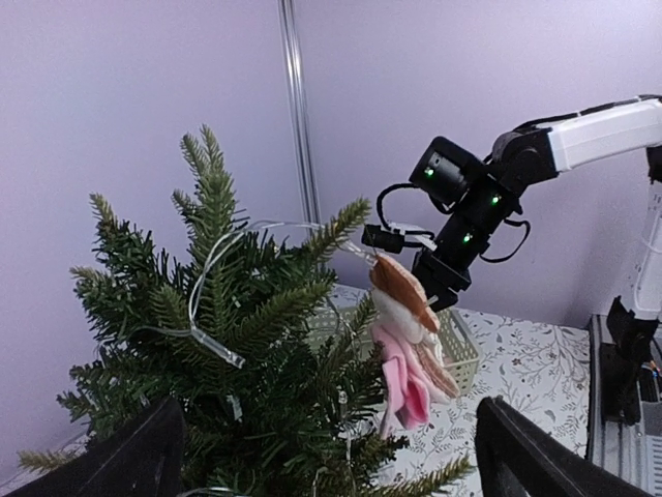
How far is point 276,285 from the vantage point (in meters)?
0.176

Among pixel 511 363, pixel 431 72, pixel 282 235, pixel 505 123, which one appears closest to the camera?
pixel 511 363

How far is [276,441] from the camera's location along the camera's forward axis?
0.536 feet

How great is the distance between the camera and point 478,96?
62.8 cm

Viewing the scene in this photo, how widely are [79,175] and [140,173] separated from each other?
117 mm

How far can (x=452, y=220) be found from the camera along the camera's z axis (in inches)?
16.24

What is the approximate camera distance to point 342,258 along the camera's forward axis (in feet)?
3.163

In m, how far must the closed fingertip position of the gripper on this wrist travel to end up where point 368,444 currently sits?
0.121

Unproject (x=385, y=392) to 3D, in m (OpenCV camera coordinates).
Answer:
(0.034, 0.089, 0.197)

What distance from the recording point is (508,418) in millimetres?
75

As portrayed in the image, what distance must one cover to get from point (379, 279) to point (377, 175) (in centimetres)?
66.0

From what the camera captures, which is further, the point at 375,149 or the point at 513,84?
the point at 375,149

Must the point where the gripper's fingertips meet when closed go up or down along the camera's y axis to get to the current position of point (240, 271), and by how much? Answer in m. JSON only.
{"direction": "up", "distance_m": 0.037}

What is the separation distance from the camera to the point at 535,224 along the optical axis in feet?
2.129

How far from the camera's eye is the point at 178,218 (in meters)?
0.642

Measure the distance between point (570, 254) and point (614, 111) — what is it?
1.326 feet

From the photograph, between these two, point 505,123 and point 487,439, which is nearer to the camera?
point 487,439

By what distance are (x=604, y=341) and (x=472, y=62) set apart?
618 millimetres

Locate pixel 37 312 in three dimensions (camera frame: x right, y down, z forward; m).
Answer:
(-0.464, 0.109, 0.425)

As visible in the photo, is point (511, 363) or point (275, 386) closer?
point (275, 386)

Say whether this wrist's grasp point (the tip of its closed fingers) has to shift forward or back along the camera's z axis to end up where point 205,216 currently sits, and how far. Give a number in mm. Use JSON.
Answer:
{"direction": "forward", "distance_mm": 48}

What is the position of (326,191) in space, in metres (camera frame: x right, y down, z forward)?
(-0.004, -0.140, 0.929)

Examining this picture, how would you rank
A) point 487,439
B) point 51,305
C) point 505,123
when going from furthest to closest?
point 505,123 → point 51,305 → point 487,439

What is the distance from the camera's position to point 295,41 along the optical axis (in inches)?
31.73

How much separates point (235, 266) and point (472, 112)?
655 mm

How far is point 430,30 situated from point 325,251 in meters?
0.673

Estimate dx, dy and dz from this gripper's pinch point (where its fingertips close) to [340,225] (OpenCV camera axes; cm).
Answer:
(0.6, -6.1, 7.9)
